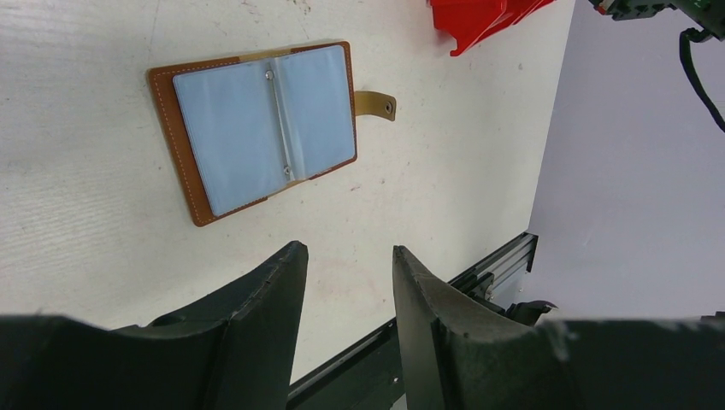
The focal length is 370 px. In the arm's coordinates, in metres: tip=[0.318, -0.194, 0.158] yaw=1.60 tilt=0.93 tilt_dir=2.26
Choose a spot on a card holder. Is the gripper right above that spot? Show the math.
Card holder: at (257, 108)
Going straight down, the gripper lands at: (194, 179)
Error right in the picture: about 0.052 m
Error up in the picture: about 0.041 m
Picture right, in the arm's axes = (cos(yaw), sin(yaw)) = (cos(1.60), sin(1.60)) = (-0.029, 1.000)
Picture up, in the arm's axes = (-sin(yaw), cos(yaw)) = (-1.000, -0.029)
Move = error right * picture right + error up * picture up = 0.052 * (-0.029, 1.000) + 0.041 * (-1.000, -0.029) = (-0.043, 0.051) m
Target = tip + move = (0.318, -0.194) + (-0.043, 0.051) = (0.275, -0.143) m
Length of the move = sqrt((-0.043)^2 + 0.051^2) = 0.067 m
Lined up (within 0.02 m)? 0.067 >= 0.02, so no
